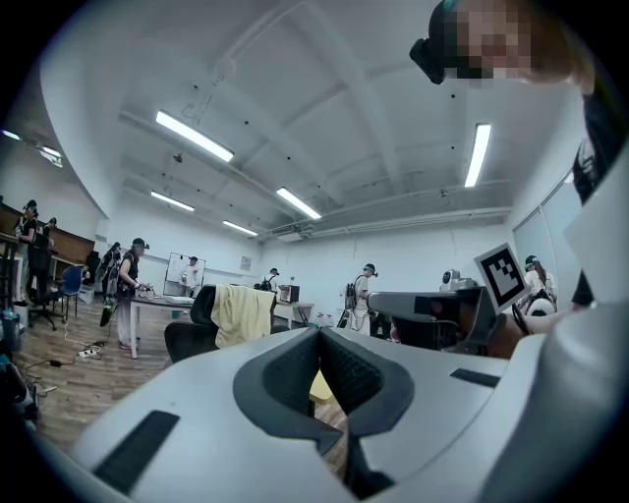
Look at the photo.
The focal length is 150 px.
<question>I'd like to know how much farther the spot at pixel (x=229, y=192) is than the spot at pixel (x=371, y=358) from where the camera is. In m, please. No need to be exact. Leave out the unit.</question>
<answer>3.7</answer>
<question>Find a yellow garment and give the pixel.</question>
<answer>(x=242, y=312)</answer>
